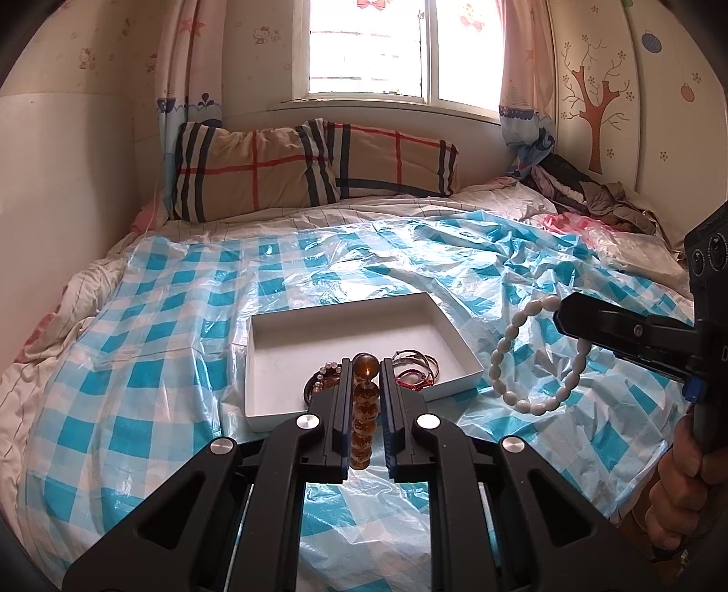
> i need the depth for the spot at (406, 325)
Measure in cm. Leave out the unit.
44.6
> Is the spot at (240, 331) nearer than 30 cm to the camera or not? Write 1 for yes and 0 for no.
0
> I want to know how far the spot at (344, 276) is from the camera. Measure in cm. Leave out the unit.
59.6
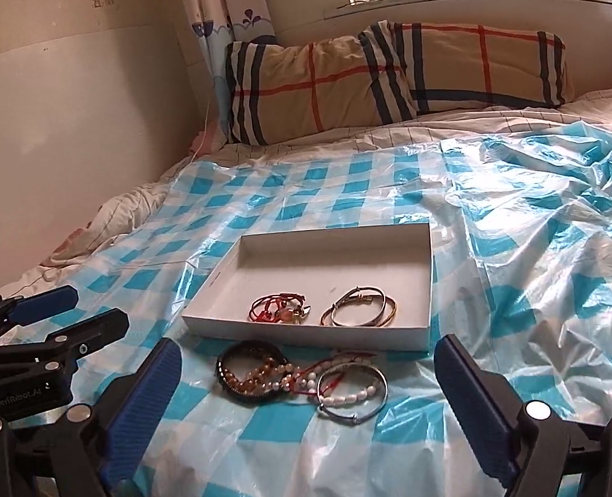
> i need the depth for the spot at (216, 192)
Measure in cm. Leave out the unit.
87.8
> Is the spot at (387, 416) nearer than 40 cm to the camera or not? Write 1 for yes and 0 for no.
1
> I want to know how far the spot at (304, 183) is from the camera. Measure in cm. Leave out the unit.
83.5
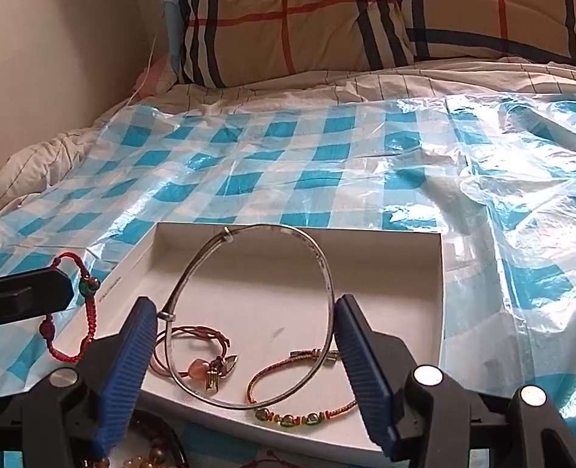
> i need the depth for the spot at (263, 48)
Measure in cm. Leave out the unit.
87.8
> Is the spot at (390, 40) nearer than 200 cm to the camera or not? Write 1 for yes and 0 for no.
1
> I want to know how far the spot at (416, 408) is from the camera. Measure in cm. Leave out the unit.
7.2
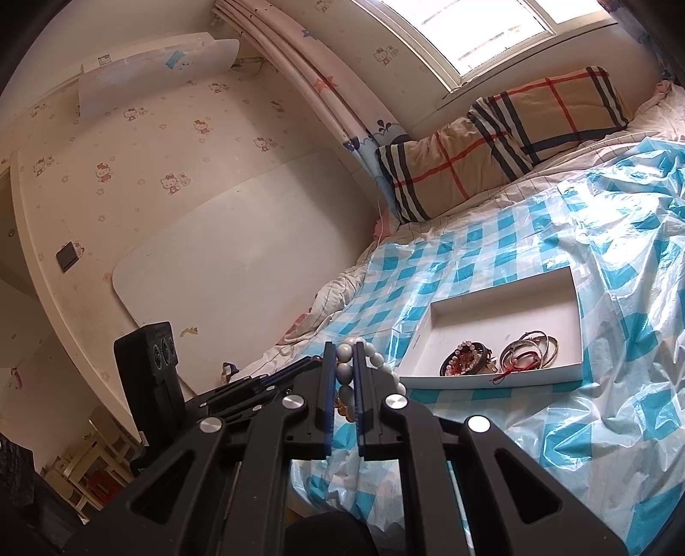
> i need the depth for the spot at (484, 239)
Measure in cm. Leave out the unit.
68.5
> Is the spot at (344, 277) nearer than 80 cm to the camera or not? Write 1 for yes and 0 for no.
0
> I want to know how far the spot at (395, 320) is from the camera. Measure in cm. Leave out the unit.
59.5
